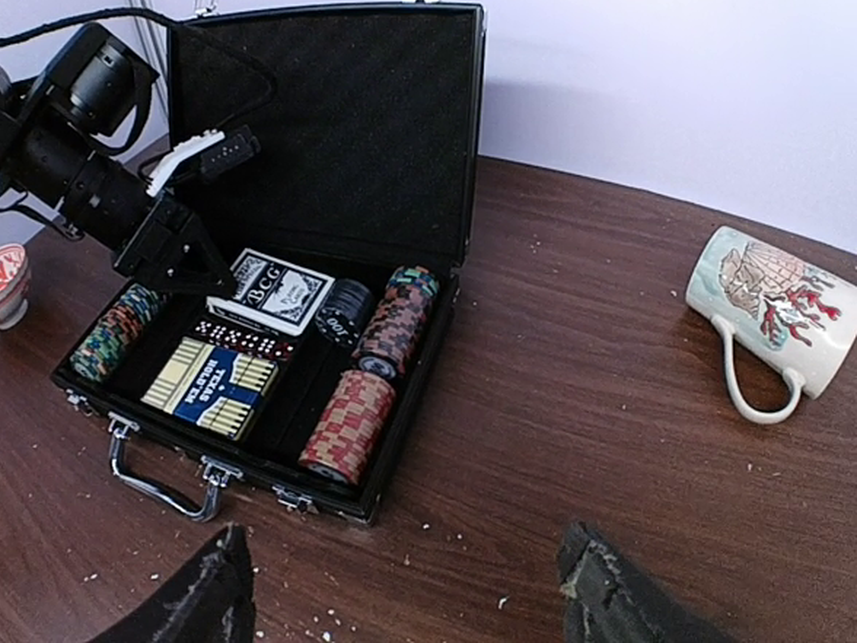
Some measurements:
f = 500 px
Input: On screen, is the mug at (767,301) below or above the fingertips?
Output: above
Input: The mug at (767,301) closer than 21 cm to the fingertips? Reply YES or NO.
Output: NO
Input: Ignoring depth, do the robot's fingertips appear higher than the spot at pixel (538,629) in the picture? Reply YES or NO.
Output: YES
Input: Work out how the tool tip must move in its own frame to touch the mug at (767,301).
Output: right by 26.7 cm / down by 3.7 cm / forward by 20.1 cm
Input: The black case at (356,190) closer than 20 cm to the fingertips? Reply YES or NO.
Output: NO
